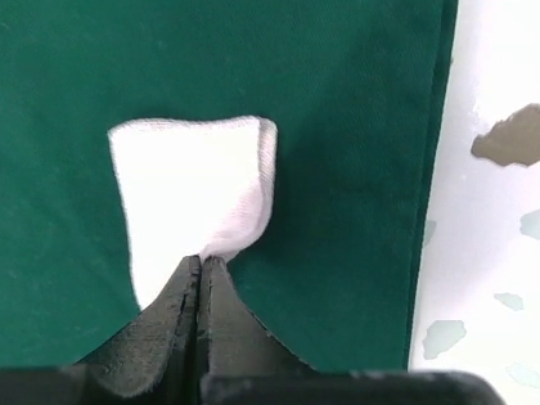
**Question:** does the spot at pixel (319, 230) exceed 7 centimeters in distance from the camera
**Answer:** Yes.

**Question:** What is the distance between the camera and the spot at pixel (336, 354)?
**Answer:** Roughly 16.3 centimeters.

**Question:** Give an estimate of the distance between the spot at pixel (469, 48) and the spot at pixel (336, 354).
**Answer:** Roughly 9.8 centimeters.

**Question:** In this picture, how far from the camera is the spot at pixel (3, 70)?
**Answer:** Roughly 14.8 centimeters.

**Question:** Find the depth of the spot at pixel (469, 48).
**Answer:** Roughly 12.4 centimeters.

**Question:** The spot at pixel (207, 208) is less than 30 centimeters from camera, true?
**Answer:** Yes.

